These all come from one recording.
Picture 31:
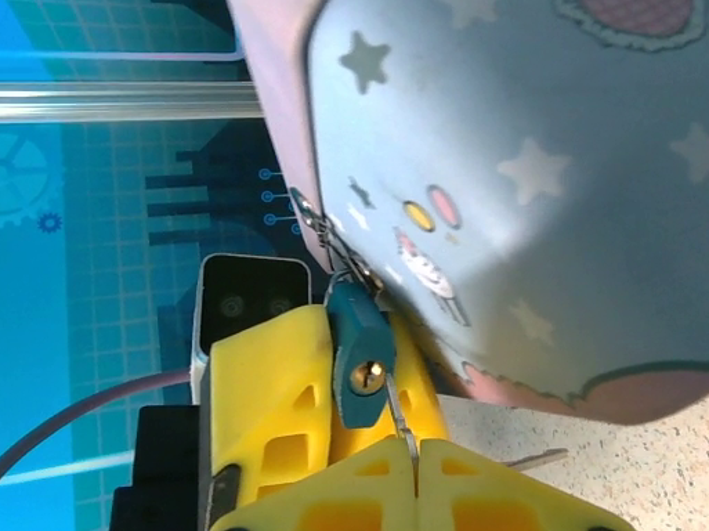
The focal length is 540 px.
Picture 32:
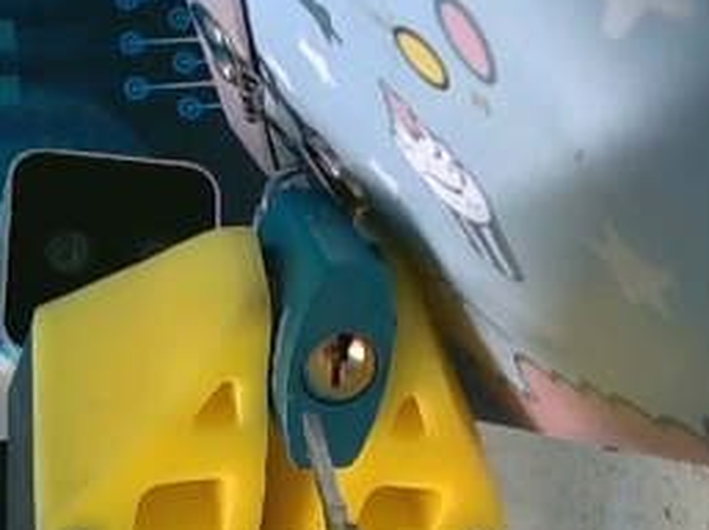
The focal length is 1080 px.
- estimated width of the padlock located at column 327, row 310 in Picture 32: 1.3cm
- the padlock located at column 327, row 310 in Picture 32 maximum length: 3.1cm
